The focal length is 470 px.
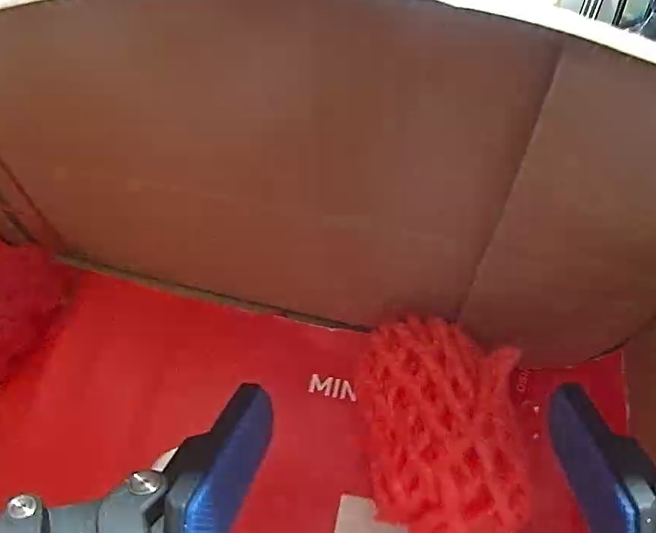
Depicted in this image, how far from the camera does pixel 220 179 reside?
120 mm

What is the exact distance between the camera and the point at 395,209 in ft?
0.369

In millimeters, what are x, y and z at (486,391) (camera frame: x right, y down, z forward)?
(42, 34, 118)

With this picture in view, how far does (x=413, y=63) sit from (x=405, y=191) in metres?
0.034

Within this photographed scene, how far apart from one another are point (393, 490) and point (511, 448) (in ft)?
0.108

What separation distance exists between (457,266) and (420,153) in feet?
0.134

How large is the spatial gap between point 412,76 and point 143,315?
15.6 centimetres

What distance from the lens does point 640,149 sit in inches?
2.98

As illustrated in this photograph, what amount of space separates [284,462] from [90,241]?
11.6cm

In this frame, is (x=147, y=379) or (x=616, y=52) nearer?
(x=616, y=52)

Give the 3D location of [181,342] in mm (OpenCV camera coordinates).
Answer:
(-61, 31, 185)

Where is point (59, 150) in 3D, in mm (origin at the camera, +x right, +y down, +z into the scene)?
(-87, -36, 129)

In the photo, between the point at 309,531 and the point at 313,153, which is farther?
the point at 309,531

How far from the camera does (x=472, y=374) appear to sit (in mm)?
124

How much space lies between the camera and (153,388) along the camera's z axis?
6.90 inches

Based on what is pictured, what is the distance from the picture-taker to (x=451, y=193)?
102 mm

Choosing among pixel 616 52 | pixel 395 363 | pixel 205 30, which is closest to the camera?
pixel 616 52

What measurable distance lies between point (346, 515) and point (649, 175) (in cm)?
14.3

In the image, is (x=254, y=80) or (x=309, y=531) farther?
(x=309, y=531)

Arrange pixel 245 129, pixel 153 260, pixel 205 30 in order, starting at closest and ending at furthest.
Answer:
pixel 205 30 → pixel 245 129 → pixel 153 260

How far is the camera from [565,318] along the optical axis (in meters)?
0.132

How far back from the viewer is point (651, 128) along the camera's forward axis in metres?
0.071

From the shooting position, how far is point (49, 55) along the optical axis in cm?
9.6
